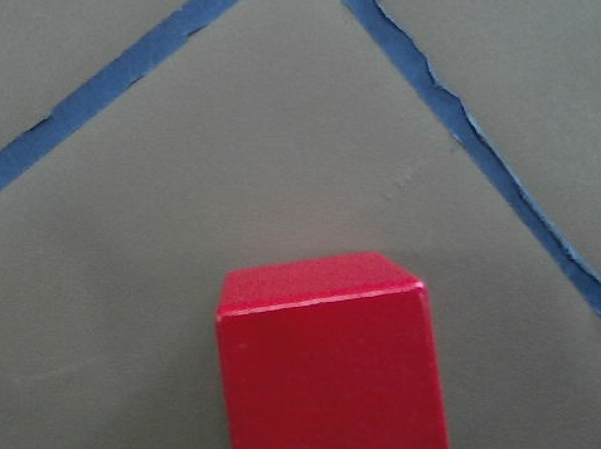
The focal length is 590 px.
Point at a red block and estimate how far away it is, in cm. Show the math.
Location: (325, 338)
Opposite edges: (224, 377), (433, 349)
Span in pixels = √((433 - 224)² + (377 - 349)²) = 211 px
True span ≈ 4.8 cm
Distance from the camera = focal length · true span / span in pixels = 590 · 4.8 / 211 = 13.4 cm
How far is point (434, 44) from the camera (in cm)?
18.4
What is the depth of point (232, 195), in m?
0.18
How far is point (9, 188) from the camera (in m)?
0.18
